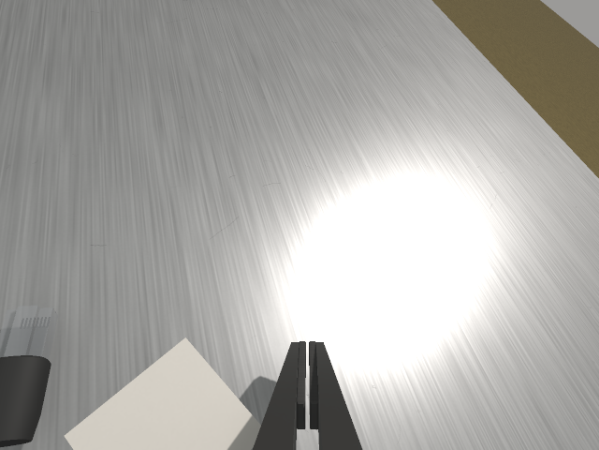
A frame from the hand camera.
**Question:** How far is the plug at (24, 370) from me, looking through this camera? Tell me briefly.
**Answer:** 9.5 cm from the camera.

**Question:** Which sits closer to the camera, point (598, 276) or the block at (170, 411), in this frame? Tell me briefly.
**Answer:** the block at (170, 411)

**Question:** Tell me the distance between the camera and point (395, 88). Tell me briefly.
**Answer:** Depth: 26.8 cm.

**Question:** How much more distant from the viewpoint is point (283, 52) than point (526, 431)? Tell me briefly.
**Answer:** By about 11.2 cm.

